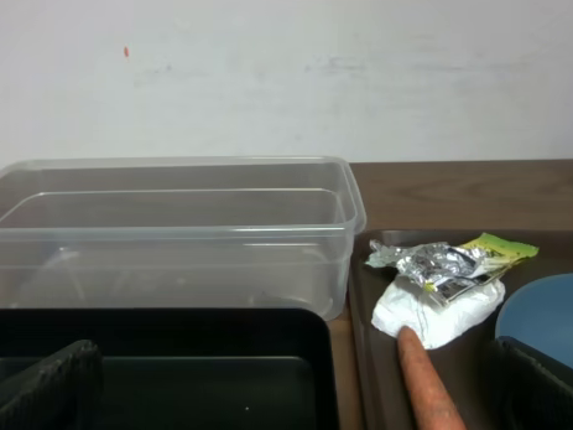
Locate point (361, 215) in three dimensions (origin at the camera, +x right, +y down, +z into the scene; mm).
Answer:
(56, 0, 295)

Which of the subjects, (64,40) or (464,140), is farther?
(464,140)

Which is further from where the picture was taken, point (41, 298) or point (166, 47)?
point (166, 47)

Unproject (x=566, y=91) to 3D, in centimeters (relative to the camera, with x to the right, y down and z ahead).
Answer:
(41.2, -18.2, 57.9)

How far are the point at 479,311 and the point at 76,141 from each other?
0.580m

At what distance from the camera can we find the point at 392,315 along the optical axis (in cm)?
32.0

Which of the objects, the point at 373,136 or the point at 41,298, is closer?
the point at 41,298

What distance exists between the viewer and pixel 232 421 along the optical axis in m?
0.257

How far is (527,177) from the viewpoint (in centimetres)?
57.4

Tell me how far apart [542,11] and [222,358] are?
590mm

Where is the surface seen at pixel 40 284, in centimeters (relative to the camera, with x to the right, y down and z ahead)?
(-18.8, 5.3, 30.8)

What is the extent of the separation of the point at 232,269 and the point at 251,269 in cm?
1.4

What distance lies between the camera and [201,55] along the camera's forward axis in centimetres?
54.8

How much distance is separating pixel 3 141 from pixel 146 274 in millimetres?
467

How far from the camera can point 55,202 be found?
16.05 inches

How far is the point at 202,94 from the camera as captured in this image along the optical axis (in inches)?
22.60

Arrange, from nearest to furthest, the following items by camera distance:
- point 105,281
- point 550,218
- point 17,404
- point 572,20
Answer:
point 17,404 < point 105,281 < point 550,218 < point 572,20

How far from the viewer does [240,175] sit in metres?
0.395

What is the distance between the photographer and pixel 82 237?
27.6 cm

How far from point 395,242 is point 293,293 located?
15.7cm

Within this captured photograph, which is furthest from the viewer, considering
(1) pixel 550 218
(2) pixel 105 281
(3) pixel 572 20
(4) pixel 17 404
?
(3) pixel 572 20

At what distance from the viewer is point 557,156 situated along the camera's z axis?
0.629m

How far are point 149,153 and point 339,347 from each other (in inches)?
17.37
